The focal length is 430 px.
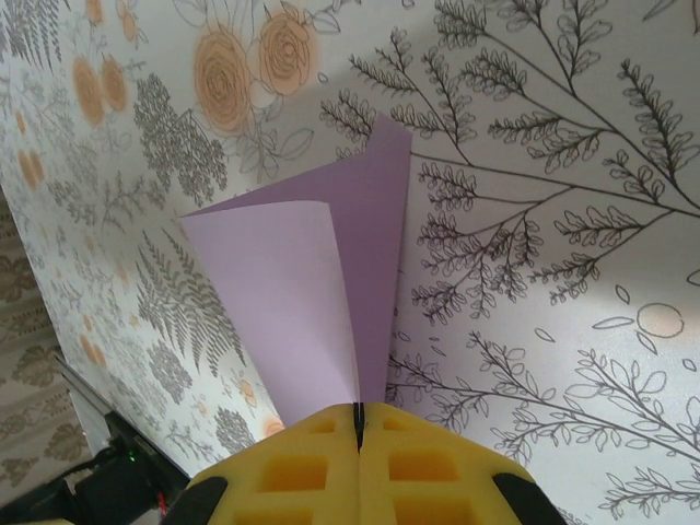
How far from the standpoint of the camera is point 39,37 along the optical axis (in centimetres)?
29.0

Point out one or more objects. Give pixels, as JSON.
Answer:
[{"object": "paper plane", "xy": [338, 273]}]

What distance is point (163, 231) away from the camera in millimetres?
257

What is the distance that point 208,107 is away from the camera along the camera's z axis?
18.8 cm

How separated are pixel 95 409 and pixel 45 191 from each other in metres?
0.316

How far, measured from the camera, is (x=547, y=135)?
0.335 feet

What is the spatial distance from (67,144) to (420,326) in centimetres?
31.6

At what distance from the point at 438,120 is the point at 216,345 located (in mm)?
198

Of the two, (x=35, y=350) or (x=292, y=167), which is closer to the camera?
(x=292, y=167)

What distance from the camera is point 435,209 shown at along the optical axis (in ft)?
0.424

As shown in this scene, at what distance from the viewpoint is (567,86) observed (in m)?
0.096

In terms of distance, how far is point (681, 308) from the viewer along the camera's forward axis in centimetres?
9.5

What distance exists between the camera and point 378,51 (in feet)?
0.409

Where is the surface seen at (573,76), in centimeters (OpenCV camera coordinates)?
(4.9, -4.2, 9.5)

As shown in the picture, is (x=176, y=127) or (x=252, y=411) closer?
(x=176, y=127)

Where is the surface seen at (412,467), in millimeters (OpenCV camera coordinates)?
(10, 35, 71)

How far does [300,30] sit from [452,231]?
0.275ft

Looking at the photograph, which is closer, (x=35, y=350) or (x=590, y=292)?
(x=590, y=292)
